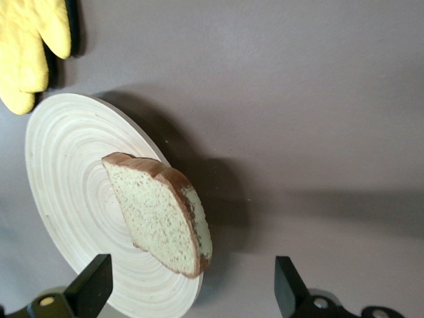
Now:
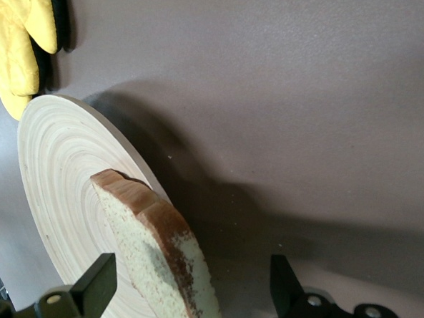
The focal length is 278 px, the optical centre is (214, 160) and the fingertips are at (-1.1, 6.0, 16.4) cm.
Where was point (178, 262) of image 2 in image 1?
[185, 204]
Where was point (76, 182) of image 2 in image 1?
[79, 166]
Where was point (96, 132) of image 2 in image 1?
[109, 122]
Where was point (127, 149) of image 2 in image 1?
[140, 133]
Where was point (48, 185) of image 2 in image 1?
[51, 170]
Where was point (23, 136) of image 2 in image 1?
[33, 127]
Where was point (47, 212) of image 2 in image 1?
[48, 194]
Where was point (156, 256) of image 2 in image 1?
[168, 204]
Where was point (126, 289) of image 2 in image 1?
[124, 255]
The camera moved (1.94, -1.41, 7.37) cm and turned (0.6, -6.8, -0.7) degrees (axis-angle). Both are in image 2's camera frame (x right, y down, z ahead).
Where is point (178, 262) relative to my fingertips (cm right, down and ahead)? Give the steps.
Same point in image 1: (185, 204)
Lens distortion: small
Without the rotation = (185, 204) rotated by (-0.6, 6.8, 0.7) degrees = (218, 207)
Parallax in y = 207 - 262 = -55 px
Pixels from centre = 207 - 160 = 47 px
Depth = (focal length × move down - pixels from centre × move ahead) / parallax = (278 × (-1.41) - 47 × 7.37) / (-55) = (-391.98 - 346.39) / (-55) = -738.37 / (-55) = 13.4 cm
Right of the camera = (x - centre x) × depth / focal length = (178 - 214) × 13.4 / 278 = -1.7 cm
Down from the camera = (y - centre y) × depth / focal length = (262 - 160) × 13.4 / 278 = 4.9 cm
Offset = (right, down, depth) - fingertips = (-1.7, 4.9, 13.4) - (-1.1, 6.0, 16.4) = (-0.6, -1.1, -3.0) cm
Is that point where the fingertips would close? maybe
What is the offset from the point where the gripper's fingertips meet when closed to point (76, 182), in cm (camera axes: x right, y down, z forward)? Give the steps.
Same point in image 1: (79, 166)
Lens distortion: small
Without the rotation = (79, 166) rotated by (-0.6, 6.8, 0.7) degrees = (118, 167)
Parallax in x = 118 - 76 = 42 px
Pixels from centre = 118 - 214 = -96 px
Depth = (focal length × move right - pixels from centre × move ahead) / parallax = (278 × 1.94 - (-96) × 7.37) / 42 = (539.32 - (-707.52)) / 42 = 1246.84 / 42 = 29.7 cm
Right of the camera = (x - centre x) × depth / focal length = (76 - 214) × 29.7 / 278 = -14.7 cm
Down from the camera = (y - centre y) × depth / focal length = (182 - 160) × 29.7 / 278 = 2.4 cm
Offset = (right, down, depth) - fingertips = (-14.7, 2.4, 29.7) - (-1.1, 6.0, 16.4) = (-13.6, -3.6, 13.3) cm
Is that point where the fingertips would close? no
